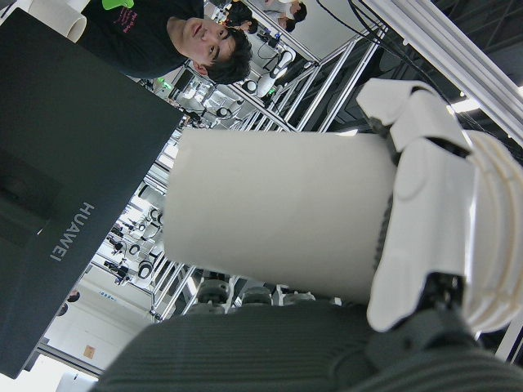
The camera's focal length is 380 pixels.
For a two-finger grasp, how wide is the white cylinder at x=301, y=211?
Probably around 6.6 cm.
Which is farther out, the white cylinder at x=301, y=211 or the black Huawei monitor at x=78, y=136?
The black Huawei monitor is the farther one.
